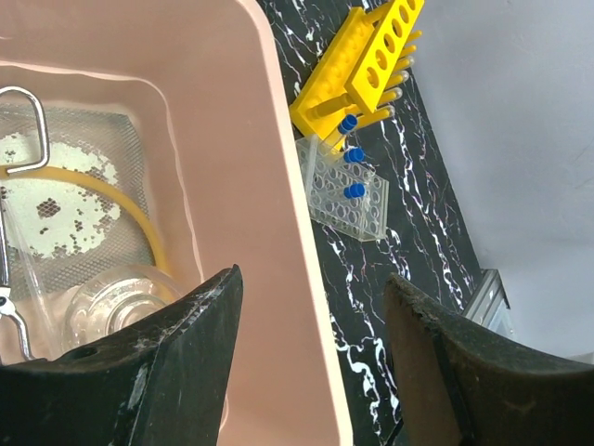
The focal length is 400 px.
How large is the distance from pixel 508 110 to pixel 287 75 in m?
0.389

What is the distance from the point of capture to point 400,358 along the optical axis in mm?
117

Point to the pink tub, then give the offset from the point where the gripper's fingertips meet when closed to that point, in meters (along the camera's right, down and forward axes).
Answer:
(287, 278), offset (-0.011, 0.012, 0.086)

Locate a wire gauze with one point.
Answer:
(59, 210)

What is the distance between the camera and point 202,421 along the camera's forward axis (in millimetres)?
104

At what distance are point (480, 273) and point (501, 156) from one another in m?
0.217

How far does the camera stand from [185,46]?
248 mm

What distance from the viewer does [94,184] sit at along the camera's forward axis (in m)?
0.269

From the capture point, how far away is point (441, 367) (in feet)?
0.259

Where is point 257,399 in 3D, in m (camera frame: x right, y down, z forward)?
(-0.026, 0.117, 0.266)

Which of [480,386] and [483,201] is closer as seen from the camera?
[480,386]

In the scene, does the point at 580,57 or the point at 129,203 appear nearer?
the point at 129,203

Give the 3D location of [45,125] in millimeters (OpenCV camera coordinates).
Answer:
(-148, -57, 242)

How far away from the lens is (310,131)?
1.448 ft

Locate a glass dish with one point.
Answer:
(110,301)

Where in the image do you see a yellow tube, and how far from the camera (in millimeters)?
(86, 180), 266 millimeters

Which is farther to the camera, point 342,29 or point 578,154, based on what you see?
point 578,154

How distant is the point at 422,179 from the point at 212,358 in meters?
0.568

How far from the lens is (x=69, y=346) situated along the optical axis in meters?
0.244

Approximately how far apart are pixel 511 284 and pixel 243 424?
0.656 meters

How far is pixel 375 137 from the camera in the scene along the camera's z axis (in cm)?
55.1
